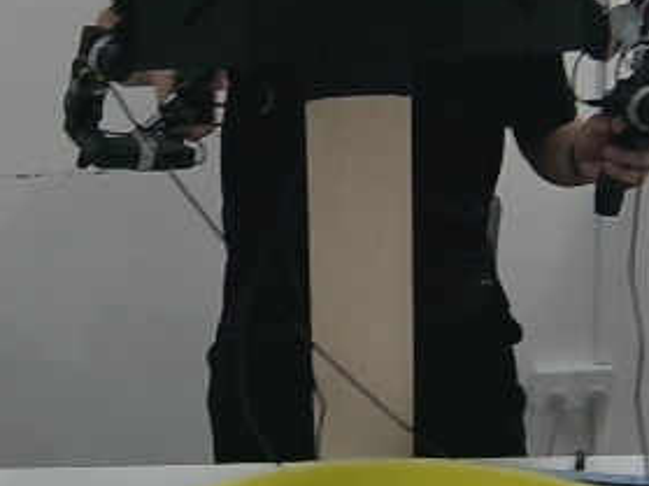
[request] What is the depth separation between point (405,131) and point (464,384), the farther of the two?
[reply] Point (464,384) sits 1.3 feet further back.
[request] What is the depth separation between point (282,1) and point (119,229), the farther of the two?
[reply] Point (119,229) sits 4.6 feet further back.
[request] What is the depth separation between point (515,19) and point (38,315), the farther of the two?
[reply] Point (38,315) sits 4.7 feet further back.
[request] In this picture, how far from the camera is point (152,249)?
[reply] Its depth is about 7.8 feet.
